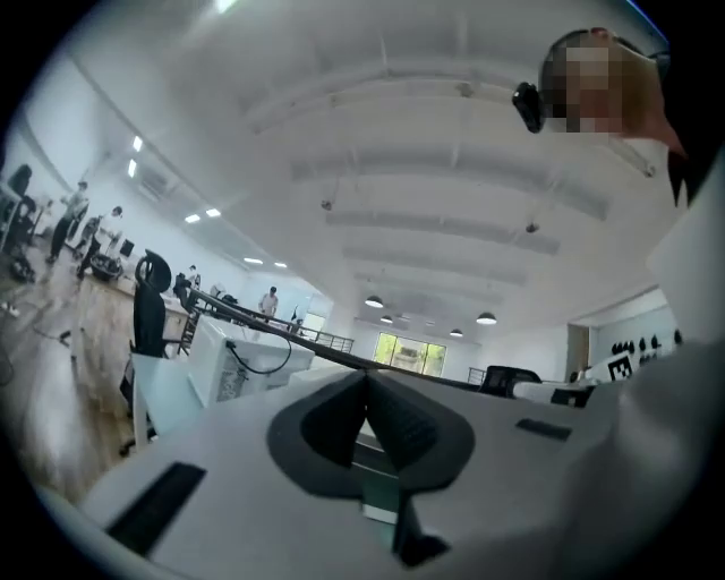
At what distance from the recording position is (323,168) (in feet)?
8.52

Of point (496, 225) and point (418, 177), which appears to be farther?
point (496, 225)

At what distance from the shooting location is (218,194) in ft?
5.84

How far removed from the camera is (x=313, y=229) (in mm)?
3864

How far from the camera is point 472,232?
3145mm

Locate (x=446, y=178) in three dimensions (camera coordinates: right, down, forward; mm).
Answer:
(1218, -1587, 2079)

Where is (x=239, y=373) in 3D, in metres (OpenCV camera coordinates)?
(-0.375, 0.261, 0.425)

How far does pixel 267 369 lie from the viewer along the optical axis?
499 mm

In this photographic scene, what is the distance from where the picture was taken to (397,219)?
3.60m

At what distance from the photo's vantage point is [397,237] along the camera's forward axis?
160.00 inches

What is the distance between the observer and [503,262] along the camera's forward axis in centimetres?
353.2

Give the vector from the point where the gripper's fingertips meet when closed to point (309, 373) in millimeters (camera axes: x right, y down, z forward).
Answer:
(-121, 130, 227)

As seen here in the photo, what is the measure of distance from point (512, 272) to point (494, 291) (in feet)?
3.33

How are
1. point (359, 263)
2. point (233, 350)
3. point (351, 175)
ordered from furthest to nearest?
point (359, 263), point (351, 175), point (233, 350)

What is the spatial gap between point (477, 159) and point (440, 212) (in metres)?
1.31

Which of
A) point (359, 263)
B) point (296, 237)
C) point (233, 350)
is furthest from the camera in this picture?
point (359, 263)

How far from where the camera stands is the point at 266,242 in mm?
2834

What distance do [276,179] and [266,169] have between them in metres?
0.27

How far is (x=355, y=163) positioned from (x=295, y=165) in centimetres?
115.2

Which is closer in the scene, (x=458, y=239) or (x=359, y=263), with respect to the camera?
(x=458, y=239)

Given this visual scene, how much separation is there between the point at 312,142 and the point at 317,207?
157.8 cm

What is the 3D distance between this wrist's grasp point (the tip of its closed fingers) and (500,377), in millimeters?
939

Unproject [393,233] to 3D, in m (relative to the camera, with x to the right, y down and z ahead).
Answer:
(0.752, -1.310, 3.991)

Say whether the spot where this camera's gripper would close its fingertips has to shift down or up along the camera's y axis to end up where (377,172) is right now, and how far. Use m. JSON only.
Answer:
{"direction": "up", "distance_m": 1.845}

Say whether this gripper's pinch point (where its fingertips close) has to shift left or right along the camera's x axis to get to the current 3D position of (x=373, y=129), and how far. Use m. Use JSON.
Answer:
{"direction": "right", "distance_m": 0.137}

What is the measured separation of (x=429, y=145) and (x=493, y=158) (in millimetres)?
904
